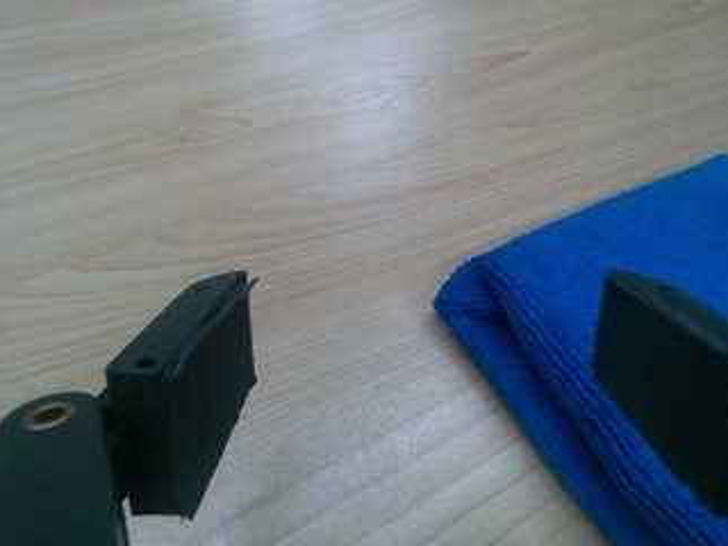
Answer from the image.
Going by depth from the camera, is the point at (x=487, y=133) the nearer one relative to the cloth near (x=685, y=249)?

no

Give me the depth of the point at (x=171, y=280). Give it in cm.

17.3 centimetres

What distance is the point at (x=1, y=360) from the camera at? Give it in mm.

151 millimetres

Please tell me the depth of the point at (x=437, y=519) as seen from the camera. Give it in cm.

13.5 centimetres

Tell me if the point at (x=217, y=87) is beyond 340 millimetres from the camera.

no

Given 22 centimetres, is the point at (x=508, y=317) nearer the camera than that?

yes

